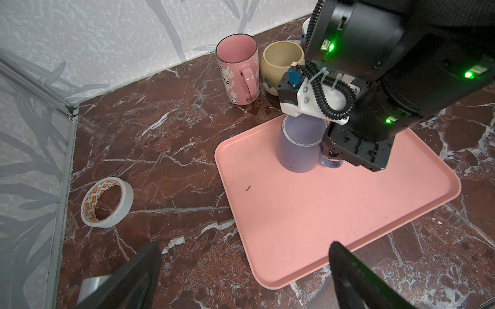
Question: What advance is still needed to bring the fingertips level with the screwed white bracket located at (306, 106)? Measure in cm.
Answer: 15.3 cm

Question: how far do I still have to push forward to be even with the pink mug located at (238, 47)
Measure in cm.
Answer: 38.1 cm

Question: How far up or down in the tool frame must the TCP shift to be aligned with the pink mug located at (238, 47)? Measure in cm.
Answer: up by 11.2 cm

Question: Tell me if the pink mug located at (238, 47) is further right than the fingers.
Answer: nope

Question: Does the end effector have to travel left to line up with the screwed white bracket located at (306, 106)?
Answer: nope

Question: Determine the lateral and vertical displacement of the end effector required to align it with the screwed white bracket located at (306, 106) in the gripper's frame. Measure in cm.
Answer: right by 7.7 cm, then up by 4.1 cm

